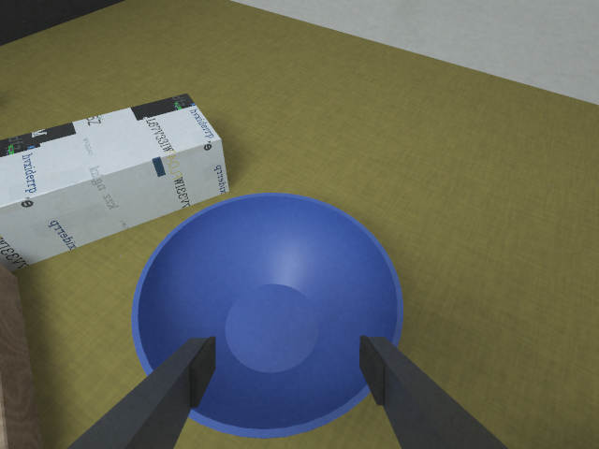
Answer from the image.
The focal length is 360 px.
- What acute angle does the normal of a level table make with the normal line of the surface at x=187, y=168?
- 90 degrees
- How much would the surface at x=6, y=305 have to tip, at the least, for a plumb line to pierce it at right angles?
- 90 degrees
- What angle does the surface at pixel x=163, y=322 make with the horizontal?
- 56 degrees
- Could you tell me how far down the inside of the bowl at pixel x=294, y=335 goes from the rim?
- 5.2 cm
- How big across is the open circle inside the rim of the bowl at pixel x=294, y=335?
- 14.7 cm
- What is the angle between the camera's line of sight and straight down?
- 40 degrees
